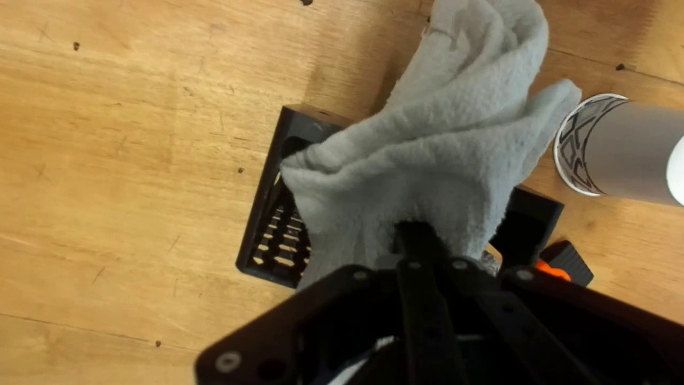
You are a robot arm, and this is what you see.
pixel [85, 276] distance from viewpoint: 323 millimetres
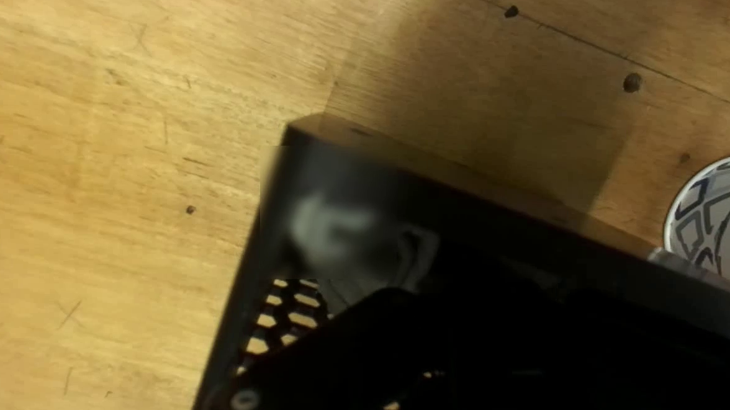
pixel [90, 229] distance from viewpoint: 227 millimetres
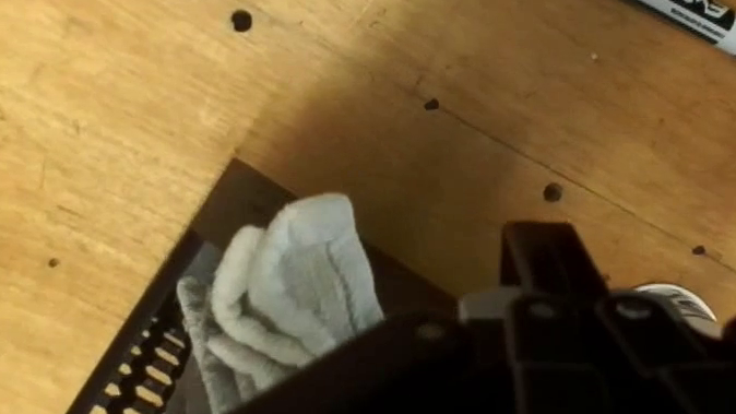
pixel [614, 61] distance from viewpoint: 355 millimetres
